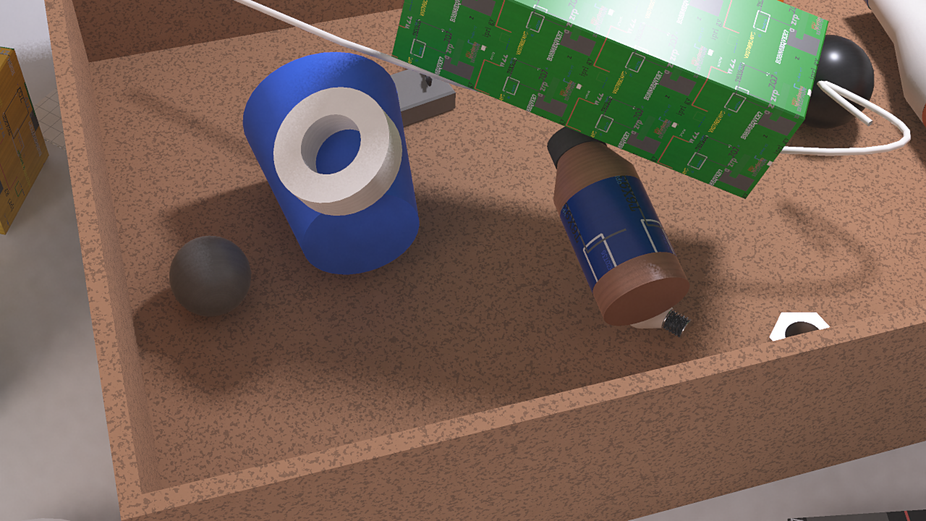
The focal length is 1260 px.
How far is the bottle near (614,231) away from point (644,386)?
I get 0.130 metres.

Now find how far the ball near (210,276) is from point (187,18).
0.222 metres

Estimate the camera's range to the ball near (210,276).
0.649 metres.

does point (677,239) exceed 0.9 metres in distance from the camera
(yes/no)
no

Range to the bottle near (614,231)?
I'd estimate 0.633 metres.

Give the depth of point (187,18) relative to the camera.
Its depth is about 0.797 metres.

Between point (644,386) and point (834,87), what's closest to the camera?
It's point (644,386).

